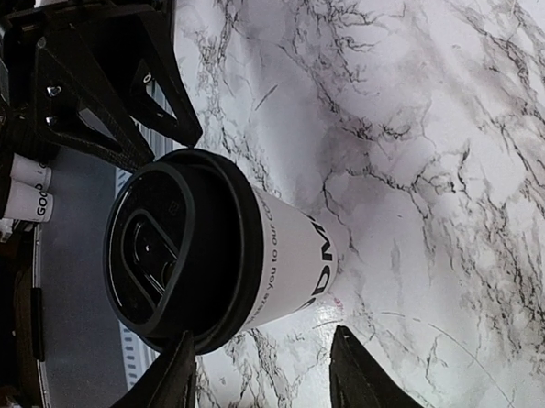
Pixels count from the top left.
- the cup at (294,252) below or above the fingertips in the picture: above
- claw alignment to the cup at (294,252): right 1.5cm / up 0.2cm
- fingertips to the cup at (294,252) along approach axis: 4.8cm
